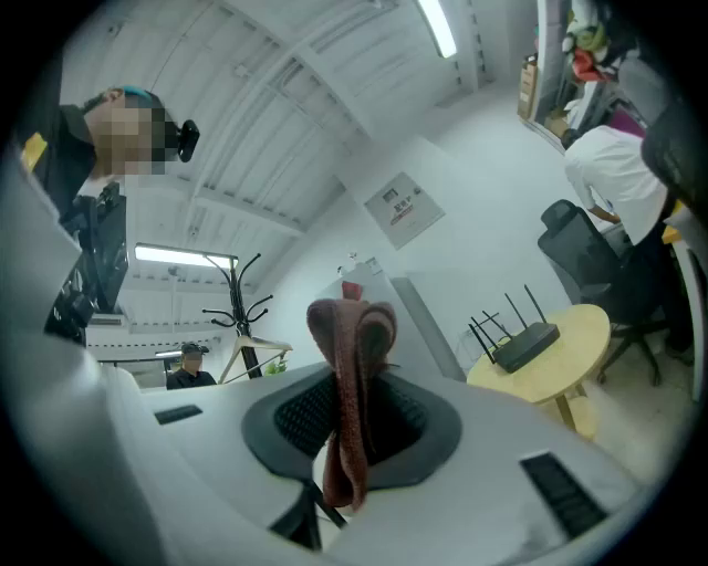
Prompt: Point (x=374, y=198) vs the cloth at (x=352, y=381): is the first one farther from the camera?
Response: Yes

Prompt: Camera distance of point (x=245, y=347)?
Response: 1.9 feet

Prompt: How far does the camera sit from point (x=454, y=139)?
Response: 4.2 feet

